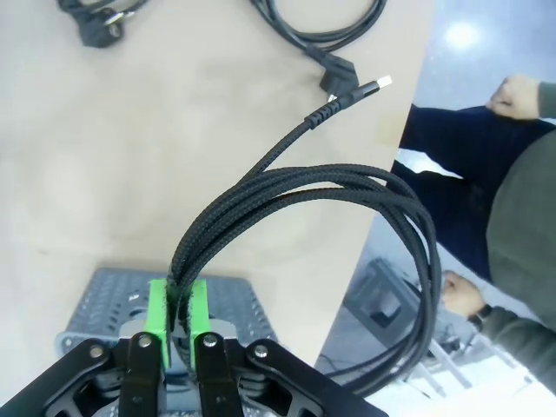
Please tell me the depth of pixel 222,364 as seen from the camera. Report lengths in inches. Around 3.4 in.
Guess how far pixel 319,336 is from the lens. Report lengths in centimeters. Approximately 44.9 cm.
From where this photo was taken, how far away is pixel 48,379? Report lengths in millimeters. 68 mm or so.
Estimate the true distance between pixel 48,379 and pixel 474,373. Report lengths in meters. 2.722 m or so.
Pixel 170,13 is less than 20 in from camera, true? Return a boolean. true
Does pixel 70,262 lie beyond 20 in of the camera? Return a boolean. false
